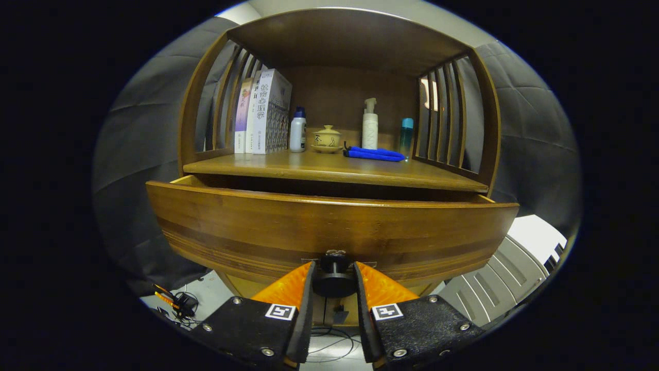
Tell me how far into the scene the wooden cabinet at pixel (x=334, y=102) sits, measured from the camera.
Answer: It's 48.8cm away.
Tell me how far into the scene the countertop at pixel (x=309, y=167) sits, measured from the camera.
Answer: It's 23.4cm away.
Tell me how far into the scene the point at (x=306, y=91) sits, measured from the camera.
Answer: It's 47.1cm away.
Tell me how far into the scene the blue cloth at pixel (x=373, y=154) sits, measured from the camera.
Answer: It's 38.5cm away.
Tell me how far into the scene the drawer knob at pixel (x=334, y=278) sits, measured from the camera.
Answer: It's 11.8cm away.
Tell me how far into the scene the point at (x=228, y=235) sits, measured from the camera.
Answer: It's 15.8cm away.
